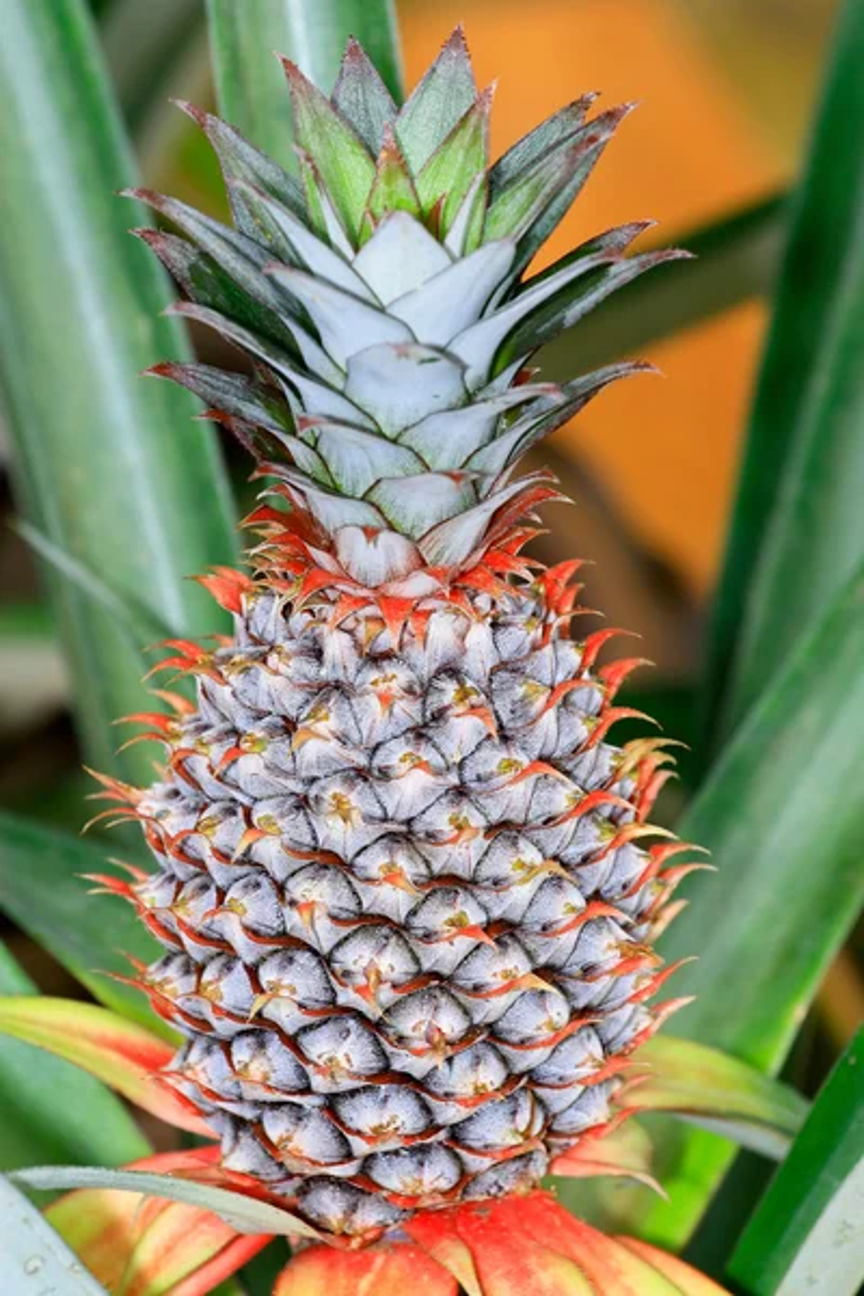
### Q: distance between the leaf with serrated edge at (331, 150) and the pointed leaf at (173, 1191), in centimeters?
19.0 cm

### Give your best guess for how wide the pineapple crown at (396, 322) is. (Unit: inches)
4.1 in

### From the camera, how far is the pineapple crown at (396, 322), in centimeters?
37.5 cm

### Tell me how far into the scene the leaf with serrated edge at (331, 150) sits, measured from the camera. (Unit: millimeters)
389 mm

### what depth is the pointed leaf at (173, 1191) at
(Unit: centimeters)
36.8 cm

